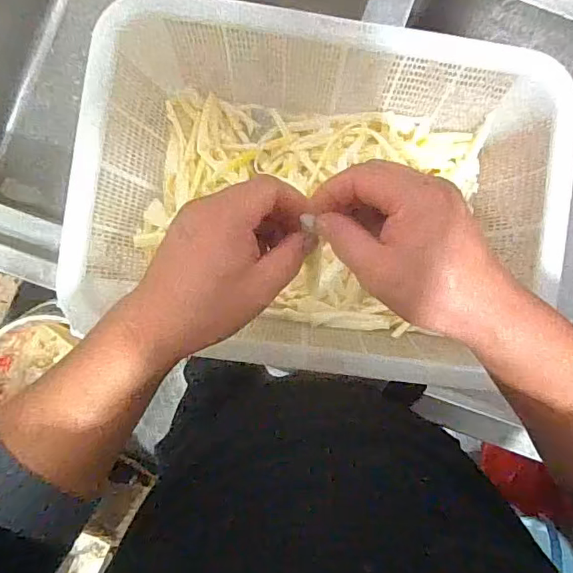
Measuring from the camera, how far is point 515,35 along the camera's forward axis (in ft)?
2.08

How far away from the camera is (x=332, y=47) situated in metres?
0.45

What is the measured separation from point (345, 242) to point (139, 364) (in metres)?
0.14

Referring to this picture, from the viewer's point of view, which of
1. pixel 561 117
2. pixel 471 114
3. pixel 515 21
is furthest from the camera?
pixel 515 21

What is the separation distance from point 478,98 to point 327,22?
17.0 centimetres

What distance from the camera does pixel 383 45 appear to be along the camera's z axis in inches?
17.67

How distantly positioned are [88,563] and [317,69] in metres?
0.45

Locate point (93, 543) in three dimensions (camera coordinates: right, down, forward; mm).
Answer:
(-125, 168, 341)

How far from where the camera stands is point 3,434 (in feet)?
1.01

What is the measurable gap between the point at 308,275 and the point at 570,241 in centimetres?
56.5

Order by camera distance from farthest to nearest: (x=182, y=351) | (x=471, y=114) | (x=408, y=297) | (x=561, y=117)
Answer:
(x=471, y=114) > (x=561, y=117) > (x=182, y=351) > (x=408, y=297)

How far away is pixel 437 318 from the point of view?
0.29 metres

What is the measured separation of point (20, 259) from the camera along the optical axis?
1.992 feet

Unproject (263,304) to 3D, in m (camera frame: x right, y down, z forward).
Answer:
(-0.014, 0.011, 0.322)

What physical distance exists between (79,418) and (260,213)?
0.16 meters

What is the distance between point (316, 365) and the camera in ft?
1.42

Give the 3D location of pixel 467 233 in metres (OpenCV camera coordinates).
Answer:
(0.103, -0.030, 0.279)

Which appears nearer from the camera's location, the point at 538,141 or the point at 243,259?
the point at 243,259

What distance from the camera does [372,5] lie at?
58.6 centimetres

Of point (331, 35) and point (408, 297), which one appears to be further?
point (331, 35)

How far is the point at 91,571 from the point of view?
1.106 feet

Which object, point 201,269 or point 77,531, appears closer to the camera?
point 201,269

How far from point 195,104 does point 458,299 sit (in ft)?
1.29
